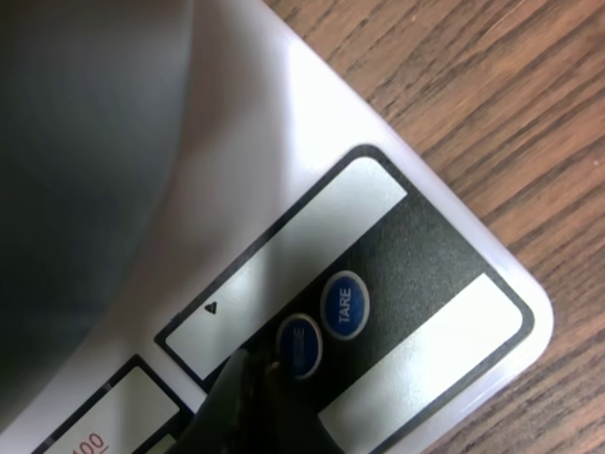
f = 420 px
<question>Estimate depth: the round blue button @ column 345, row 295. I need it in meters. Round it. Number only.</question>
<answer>0.09</answer>
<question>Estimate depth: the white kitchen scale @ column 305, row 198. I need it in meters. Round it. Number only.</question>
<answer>0.09</answer>
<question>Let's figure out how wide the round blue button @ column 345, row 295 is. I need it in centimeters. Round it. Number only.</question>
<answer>1</answer>
